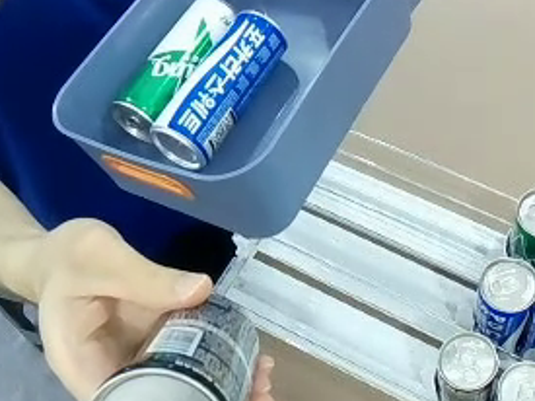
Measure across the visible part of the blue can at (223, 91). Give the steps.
Physical span ≈ 4.9 cm
Edges: (194, 71), (244, 106)
Apparent span = sqrt((244 - 194)^2 + (106 - 71)^2) = 61 px
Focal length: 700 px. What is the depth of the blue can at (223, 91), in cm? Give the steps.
Depth = focal length * physical span / apparent span = 700 * 4.9 / 61 = 56.2 cm
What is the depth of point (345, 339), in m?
0.73
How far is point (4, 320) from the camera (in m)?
1.83
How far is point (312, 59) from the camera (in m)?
0.58
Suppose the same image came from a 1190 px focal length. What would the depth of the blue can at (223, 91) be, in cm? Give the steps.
Depth = focal length * physical span / apparent span = 1190 * 4.9 / 61 = 95.6 cm
